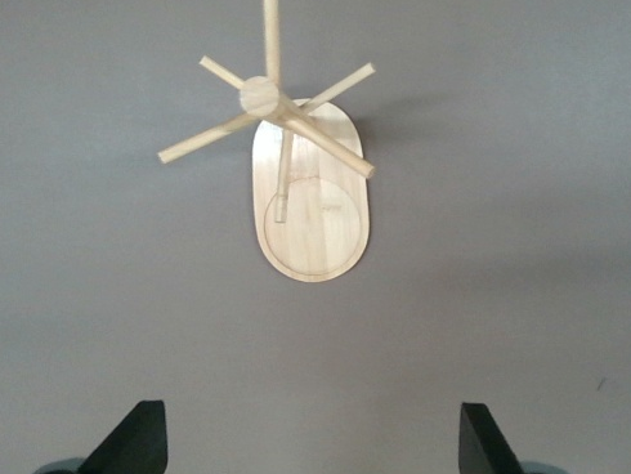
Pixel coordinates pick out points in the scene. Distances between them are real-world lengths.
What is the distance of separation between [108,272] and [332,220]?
0.293 meters

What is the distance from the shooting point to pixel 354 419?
2.138ft

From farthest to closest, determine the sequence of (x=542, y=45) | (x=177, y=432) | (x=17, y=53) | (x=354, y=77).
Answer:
(x=177, y=432) → (x=17, y=53) → (x=542, y=45) → (x=354, y=77)

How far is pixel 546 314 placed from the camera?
61.2 centimetres

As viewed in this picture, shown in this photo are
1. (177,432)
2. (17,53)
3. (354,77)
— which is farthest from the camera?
(177,432)

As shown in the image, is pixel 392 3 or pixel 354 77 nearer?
pixel 354 77

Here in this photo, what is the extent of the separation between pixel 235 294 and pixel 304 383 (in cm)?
14.7

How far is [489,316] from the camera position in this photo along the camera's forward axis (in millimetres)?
617

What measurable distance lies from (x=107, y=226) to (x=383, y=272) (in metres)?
0.349

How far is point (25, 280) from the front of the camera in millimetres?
656

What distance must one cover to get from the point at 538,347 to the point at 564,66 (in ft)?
1.130

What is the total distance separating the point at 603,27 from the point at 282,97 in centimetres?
45.1

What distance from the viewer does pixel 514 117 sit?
0.581 metres

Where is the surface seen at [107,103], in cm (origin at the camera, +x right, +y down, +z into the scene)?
(-24.9, -16.0, 61.4)

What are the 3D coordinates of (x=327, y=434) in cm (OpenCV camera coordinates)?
(1.7, 26.3, 65.8)

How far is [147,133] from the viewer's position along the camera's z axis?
2.022 feet

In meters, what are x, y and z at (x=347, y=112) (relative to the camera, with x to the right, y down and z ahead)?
(0.038, -0.148, 0.595)

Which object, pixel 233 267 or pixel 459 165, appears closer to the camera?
pixel 459 165

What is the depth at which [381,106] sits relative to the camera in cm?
59.0

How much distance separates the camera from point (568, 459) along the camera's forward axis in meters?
0.637

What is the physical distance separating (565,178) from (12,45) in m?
0.681

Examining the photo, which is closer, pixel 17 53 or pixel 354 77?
pixel 354 77

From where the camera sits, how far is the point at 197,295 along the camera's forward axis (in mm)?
643
